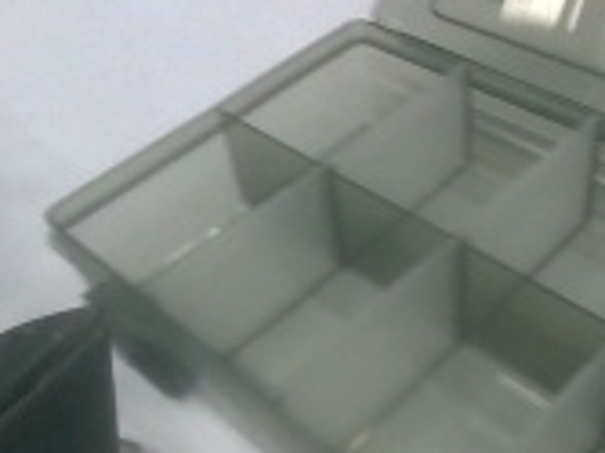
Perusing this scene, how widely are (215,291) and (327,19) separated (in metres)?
0.193

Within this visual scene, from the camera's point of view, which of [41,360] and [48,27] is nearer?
[41,360]

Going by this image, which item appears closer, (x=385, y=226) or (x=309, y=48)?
(x=385, y=226)

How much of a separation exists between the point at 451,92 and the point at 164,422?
0.436 feet

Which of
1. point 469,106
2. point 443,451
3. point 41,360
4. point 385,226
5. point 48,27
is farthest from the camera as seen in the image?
point 48,27

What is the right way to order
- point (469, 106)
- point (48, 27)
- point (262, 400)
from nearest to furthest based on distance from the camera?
1. point (262, 400)
2. point (469, 106)
3. point (48, 27)

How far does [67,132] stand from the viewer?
0.336 m

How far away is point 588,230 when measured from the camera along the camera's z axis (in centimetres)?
24.4

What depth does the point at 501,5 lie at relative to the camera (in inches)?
9.73

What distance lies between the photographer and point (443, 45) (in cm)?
26.2

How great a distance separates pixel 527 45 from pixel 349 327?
115 mm

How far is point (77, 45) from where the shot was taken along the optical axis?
0.390 metres

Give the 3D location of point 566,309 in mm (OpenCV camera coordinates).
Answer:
(61, 19, 176)

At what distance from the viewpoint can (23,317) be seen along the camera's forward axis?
260mm

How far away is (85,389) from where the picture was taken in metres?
0.081

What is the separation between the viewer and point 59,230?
224 mm

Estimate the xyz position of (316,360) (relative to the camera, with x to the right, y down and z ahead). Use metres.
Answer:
(0.004, 0.030, 0.176)

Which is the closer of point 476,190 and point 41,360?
point 41,360

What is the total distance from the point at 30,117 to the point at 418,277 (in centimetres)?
22.0

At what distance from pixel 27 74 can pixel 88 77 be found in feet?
0.104

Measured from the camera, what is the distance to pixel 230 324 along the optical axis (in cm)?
22.5

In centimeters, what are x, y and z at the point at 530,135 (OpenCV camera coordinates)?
(7.3, -2.9, 25.0)

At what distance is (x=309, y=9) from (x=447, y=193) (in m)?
0.150
